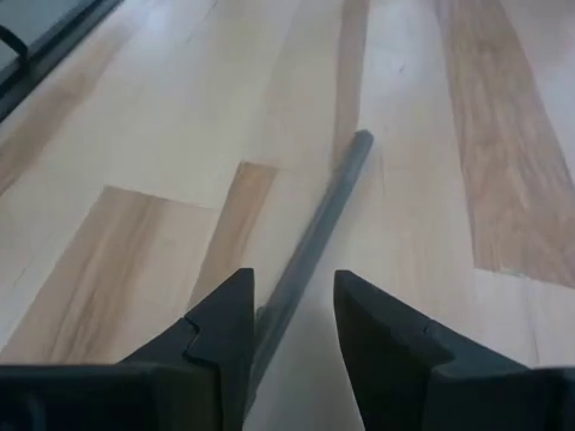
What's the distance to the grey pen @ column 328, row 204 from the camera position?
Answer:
0.143 m
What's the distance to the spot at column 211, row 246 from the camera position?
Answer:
0.125 m
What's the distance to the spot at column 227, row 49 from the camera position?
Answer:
0.201 m
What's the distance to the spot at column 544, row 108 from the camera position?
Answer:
0.202 m
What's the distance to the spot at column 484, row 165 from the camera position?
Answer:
0.168 m
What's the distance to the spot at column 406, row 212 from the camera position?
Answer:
0.146 m
